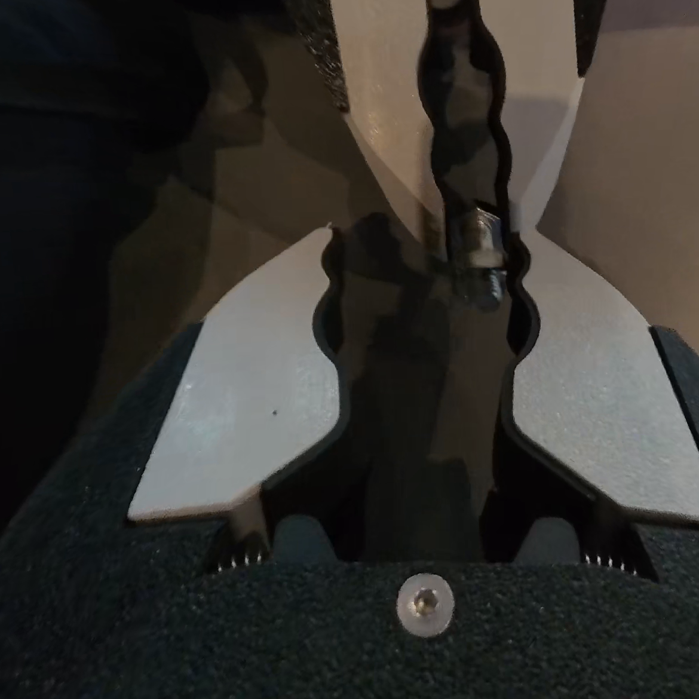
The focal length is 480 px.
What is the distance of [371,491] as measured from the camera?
154mm

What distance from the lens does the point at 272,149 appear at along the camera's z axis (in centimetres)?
19.2

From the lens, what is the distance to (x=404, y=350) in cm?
16.3

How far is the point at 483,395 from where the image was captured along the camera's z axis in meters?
0.15

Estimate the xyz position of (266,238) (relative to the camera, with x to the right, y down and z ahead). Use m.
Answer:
(-0.030, -0.043, 0.182)

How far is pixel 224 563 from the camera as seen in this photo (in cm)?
6.9

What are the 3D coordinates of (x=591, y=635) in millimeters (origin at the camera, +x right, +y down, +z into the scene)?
(24, 27, 48)

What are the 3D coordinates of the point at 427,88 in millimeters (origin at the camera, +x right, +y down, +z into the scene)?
(33, -113, 190)

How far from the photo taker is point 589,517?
0.06 metres

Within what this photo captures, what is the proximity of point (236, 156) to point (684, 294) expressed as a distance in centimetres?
17.8

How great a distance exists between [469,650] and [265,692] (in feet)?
0.06

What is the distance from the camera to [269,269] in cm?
10.9

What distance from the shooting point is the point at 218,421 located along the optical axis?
79 mm

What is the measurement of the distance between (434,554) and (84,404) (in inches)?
4.66

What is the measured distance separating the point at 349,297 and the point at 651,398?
0.11 metres

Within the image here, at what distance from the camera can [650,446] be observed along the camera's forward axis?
2.56 inches
